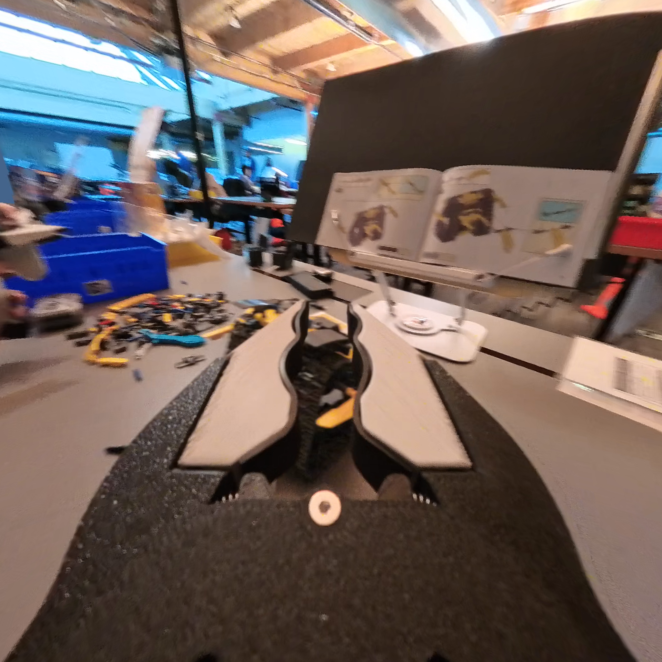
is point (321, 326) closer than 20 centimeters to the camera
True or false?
False
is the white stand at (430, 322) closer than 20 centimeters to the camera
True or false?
False
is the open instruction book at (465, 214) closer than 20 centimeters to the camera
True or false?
False
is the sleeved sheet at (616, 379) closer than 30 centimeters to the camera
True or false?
False
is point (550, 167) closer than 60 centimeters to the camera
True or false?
True
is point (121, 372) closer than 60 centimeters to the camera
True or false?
True
